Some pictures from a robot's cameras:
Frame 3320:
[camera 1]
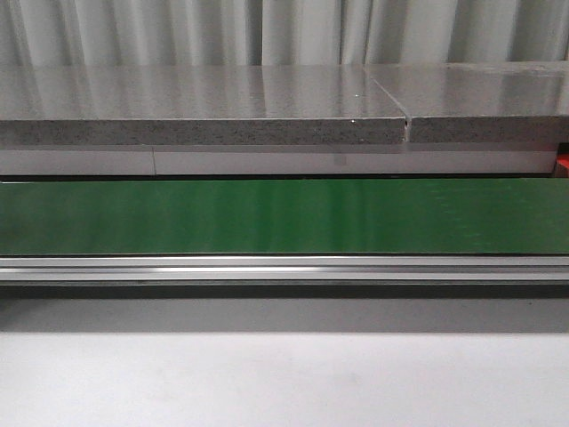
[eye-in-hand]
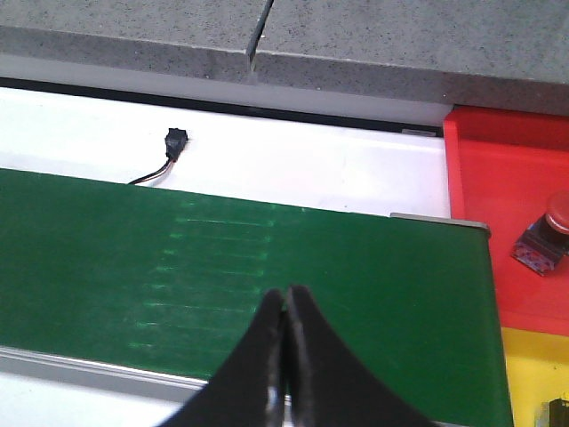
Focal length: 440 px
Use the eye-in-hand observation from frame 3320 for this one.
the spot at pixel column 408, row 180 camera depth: 47.0 cm
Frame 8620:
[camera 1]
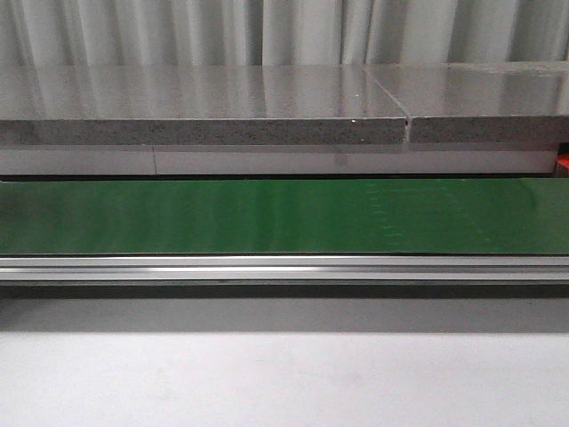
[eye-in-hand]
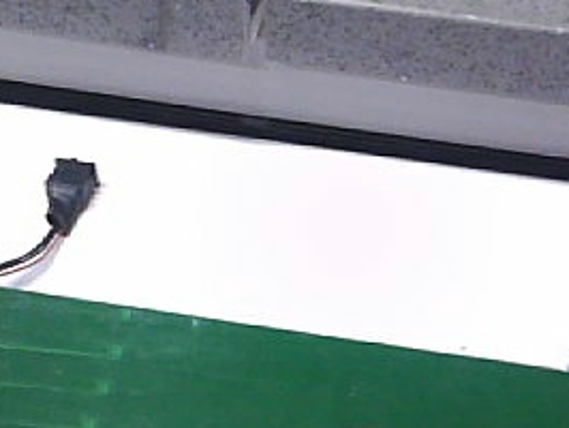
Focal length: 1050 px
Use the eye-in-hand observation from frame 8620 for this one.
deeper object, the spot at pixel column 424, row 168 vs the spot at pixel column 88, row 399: the spot at pixel column 424, row 168
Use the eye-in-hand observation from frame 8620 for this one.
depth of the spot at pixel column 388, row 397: 35.7 cm
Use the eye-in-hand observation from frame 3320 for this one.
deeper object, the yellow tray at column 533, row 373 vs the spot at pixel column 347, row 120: the spot at pixel column 347, row 120
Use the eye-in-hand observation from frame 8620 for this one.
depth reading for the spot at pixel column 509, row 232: 51.0 cm
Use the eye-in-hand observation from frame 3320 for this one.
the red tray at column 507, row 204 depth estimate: 45.2 cm
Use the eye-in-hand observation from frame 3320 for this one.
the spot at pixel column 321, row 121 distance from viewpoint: 52.9 cm
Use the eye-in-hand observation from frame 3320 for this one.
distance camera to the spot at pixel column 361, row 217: 35.6 cm
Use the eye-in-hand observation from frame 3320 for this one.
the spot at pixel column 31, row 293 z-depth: 31.7 cm
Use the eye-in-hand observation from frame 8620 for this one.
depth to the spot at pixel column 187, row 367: 36.6 cm
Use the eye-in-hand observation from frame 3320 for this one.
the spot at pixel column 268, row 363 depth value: 7.8 cm
